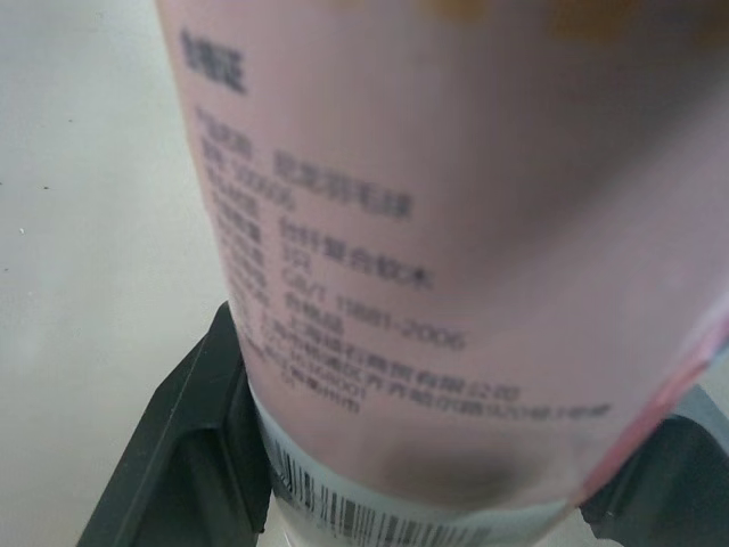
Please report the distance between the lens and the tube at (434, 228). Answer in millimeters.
Close to 43 mm.
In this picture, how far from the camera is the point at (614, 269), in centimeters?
4.4 cm or so.
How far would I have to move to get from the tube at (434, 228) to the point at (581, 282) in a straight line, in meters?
Roughly 0.016 m.
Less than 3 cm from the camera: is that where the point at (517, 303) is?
No.
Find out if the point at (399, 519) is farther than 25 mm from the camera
Yes.
